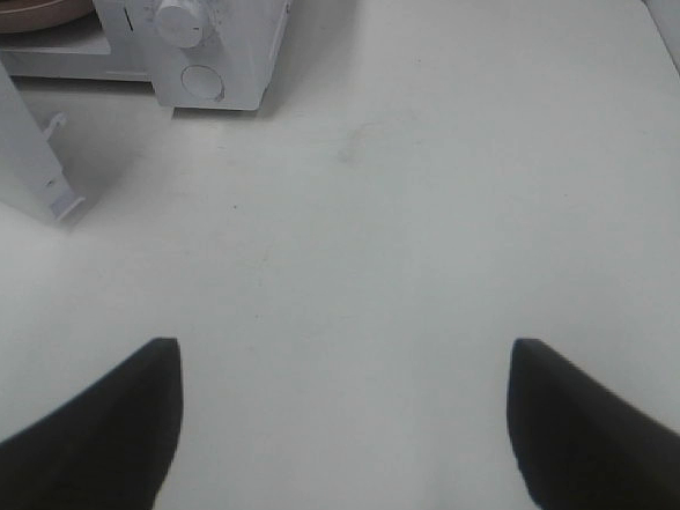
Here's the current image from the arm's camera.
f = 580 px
**Question:** Please tell me the depth of the surface at (612, 127) as seen from the camera. In cm, please. Digits only.
**Answer:** 50.8

**Question:** Please tell me the depth of the pink plate @ (35, 16) as seen from the camera. In cm, please. Digits only.
**Answer:** 50.1

**Question:** Please tell me the depth of the surface at (396, 161) as seen from the camera. In cm, please. Digits only.
**Answer:** 48.9

